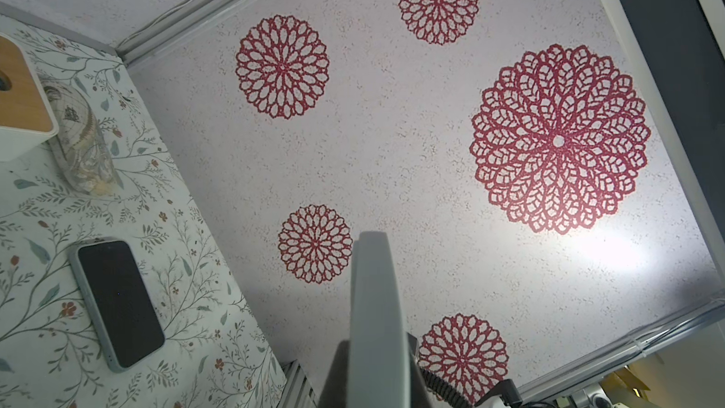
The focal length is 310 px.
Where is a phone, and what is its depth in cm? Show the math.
Position in the image: (104, 266)
Edges: (94, 241), (140, 360)
Apparent size = sqrt((140 - 94)^2 + (360 - 241)^2) = 128 px
Physical size ≈ 14.9 cm
Distance = focal length * physical size / apparent size = 310 * 14.9 / 128 = 36.1 cm
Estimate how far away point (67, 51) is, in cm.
49.8
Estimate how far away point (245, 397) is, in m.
0.52
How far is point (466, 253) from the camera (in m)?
0.70
